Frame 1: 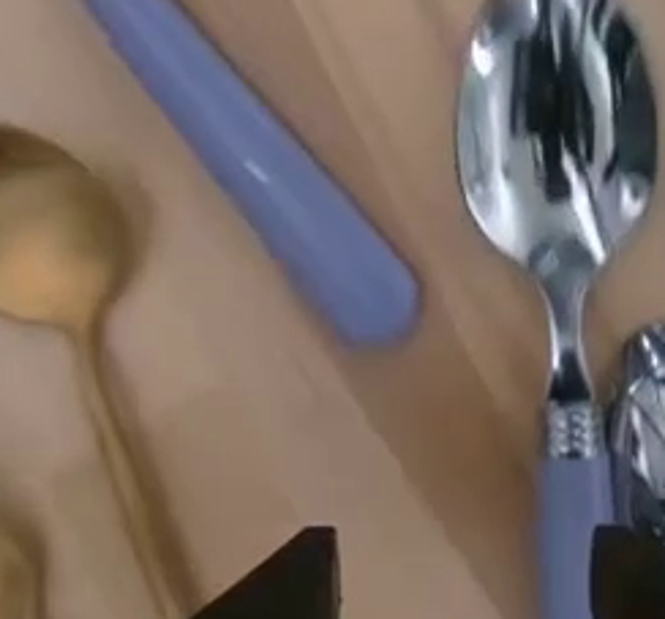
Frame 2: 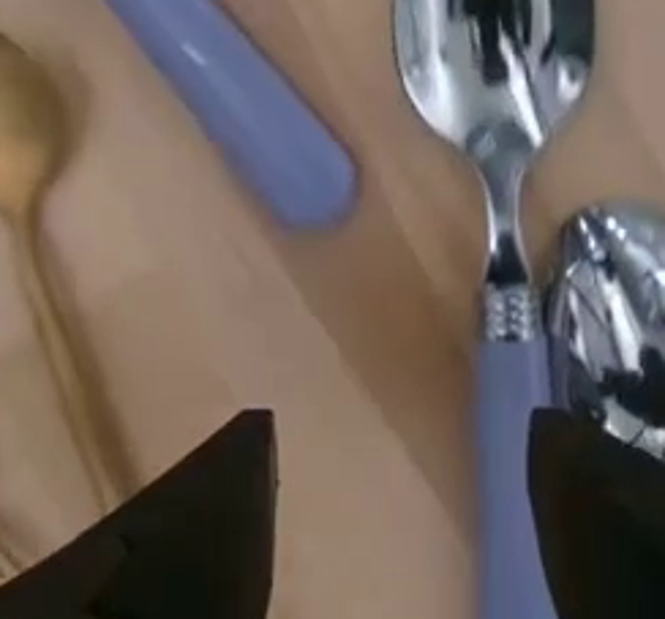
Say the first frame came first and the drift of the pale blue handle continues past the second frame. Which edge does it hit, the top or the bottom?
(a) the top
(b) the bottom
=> a
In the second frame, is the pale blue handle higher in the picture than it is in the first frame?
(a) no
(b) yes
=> b
